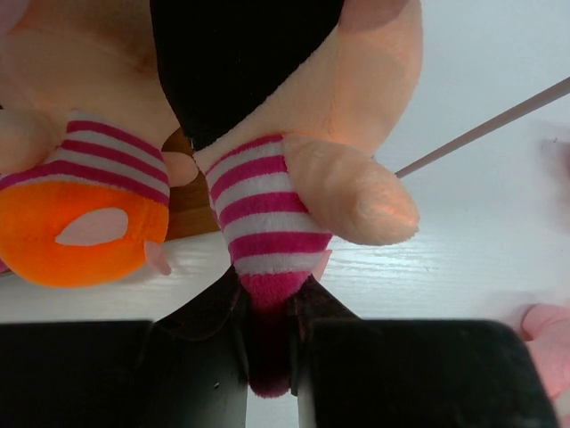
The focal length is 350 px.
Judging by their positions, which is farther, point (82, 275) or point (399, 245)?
point (399, 245)

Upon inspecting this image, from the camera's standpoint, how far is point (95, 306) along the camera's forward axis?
0.230 metres

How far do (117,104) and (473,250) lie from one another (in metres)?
0.283

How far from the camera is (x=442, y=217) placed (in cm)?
29.1

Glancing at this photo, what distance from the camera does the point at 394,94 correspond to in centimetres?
10.4

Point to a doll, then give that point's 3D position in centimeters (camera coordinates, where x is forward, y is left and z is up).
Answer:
[268,191], at (9.7, 0.5, 0.8)

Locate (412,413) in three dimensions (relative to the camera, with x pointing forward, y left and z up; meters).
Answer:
(0.029, -0.010, -0.016)

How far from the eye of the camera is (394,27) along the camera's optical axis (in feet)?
0.313

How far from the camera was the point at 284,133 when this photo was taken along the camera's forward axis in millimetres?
102

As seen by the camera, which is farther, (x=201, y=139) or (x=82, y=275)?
(x=82, y=275)

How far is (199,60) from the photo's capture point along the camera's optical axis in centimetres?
10.1

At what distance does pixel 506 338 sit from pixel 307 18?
0.294ft

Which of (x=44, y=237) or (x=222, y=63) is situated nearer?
(x=222, y=63)

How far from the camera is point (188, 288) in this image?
0.798ft

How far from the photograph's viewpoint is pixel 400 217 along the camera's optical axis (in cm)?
8.3

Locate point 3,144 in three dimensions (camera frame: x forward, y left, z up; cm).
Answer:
(13.3, 10.9, 2.9)

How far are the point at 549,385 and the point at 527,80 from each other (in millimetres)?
271

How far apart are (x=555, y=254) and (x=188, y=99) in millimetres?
347
